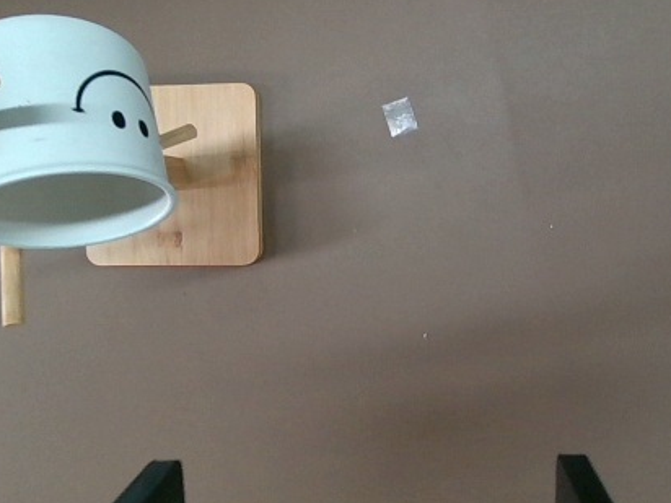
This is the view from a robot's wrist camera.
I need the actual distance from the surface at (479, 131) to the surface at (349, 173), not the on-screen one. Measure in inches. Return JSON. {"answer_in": 4.7}
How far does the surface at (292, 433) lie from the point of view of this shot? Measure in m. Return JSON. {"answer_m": 0.583}
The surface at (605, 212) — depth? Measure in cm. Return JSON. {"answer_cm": 51.5}
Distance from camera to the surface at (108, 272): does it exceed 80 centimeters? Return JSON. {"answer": false}
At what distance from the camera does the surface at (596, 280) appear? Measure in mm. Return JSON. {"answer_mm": 521}
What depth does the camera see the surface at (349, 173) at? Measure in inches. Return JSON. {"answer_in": 21.9}
